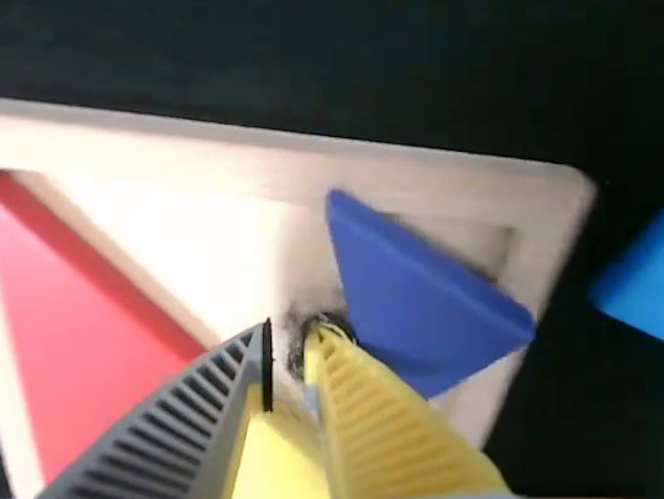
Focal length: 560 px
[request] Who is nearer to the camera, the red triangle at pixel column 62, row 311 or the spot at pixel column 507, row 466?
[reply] the red triangle at pixel column 62, row 311
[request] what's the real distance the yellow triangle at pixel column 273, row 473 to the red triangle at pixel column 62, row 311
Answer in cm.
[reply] approximately 6.5 cm
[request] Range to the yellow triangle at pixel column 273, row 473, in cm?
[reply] approximately 14.0 cm
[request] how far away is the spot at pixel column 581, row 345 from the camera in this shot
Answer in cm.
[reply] approximately 12.6 cm
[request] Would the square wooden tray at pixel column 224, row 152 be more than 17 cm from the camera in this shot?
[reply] no
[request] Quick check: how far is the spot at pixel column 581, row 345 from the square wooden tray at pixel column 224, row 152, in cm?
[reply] approximately 8.7 cm
